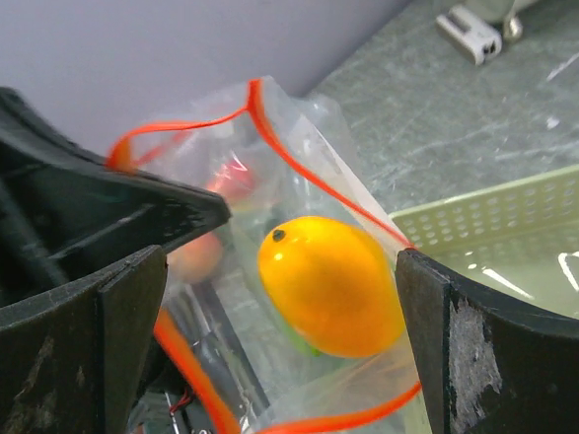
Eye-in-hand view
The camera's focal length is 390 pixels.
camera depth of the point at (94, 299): 0.102 m
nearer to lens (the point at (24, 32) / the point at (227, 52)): the point at (24, 32)
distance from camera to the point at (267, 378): 0.432 m
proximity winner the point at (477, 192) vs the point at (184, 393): the point at (477, 192)
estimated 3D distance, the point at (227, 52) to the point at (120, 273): 0.514 m
